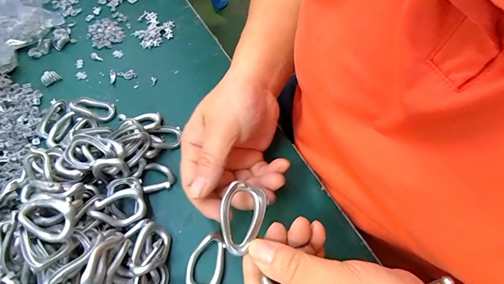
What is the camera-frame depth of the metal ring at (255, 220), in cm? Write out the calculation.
Edge pixels: (252, 185), (229, 253)
Actual span across the line of sight ≈ 4.7 cm
Span in the image = √((252 - 229)² + (253 - 185)²) = 72 px
Focal length ≈ 310 px
Depth = focal length × actual span / span in the image = 310 × 4.7 / 72 = 20.2 cm
